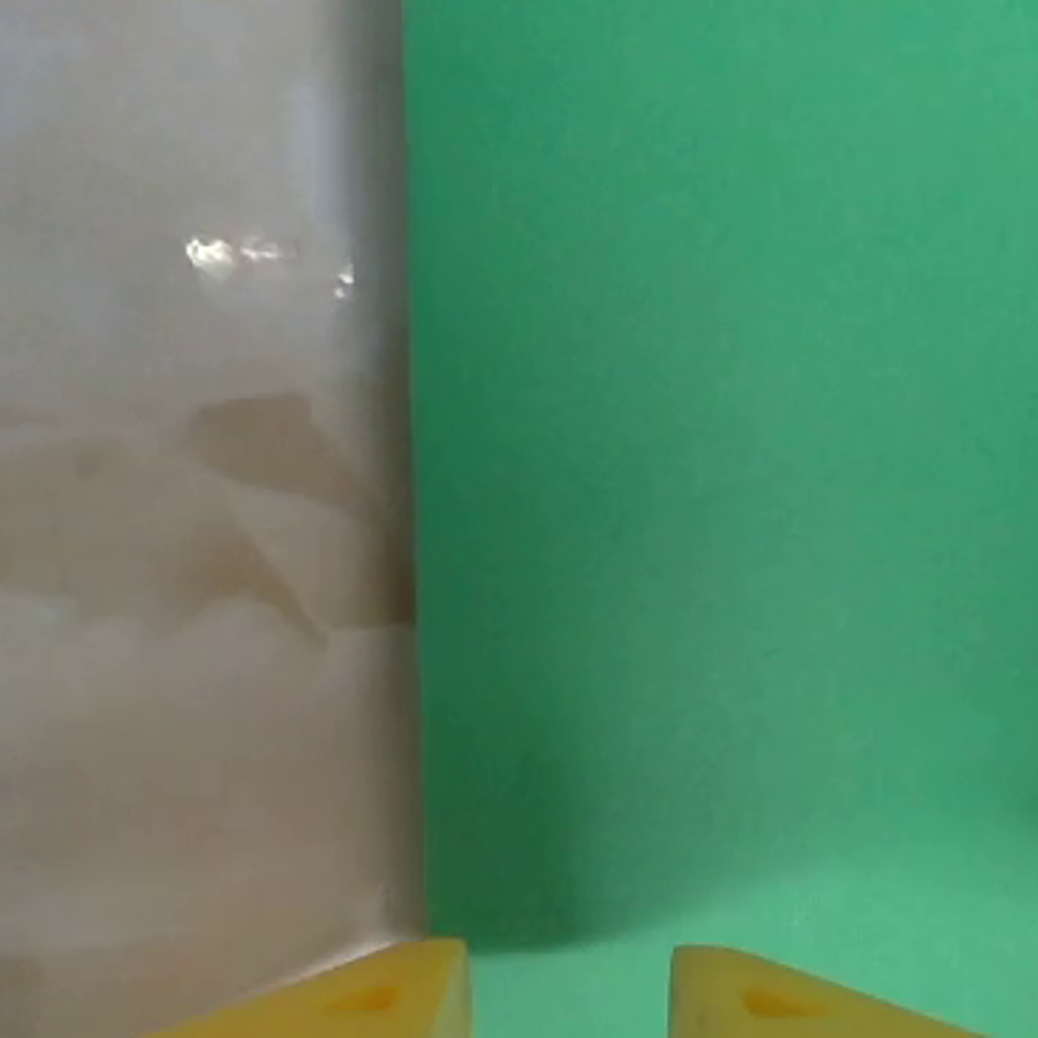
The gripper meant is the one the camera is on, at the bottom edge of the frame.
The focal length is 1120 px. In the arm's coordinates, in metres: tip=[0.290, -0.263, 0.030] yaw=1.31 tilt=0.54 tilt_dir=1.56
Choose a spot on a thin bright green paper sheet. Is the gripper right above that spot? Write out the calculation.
Thin bright green paper sheet: pixel (906, 281)
Where the gripper would land: (500, 911)
Error right in the picture ≈ 0.042 m
Error up in the picture ≈ 0.057 m
Picture right, in the arm's axes = (cos(yaw), sin(yaw)) = (cos(1.31), sin(1.31)) = (0.258, 0.966)
Picture up, in the arm's axes = (-sin(yaw), cos(yaw)) = (-0.966, 0.258)
Move = error right × picture right + error up × picture up = 0.042 × (0.258, 0.966) + 0.057 × (-0.966, 0.258) = (-0.044, 0.055) m
Target = tip + move = (0.290, -0.263) + (-0.044, 0.055) = (0.246, -0.208) m
Length of the move = √((-0.044)² + 0.055²) = 0.070 m
Lined up (within 0.02 m)? 0.070 ≥ 0.02, so no
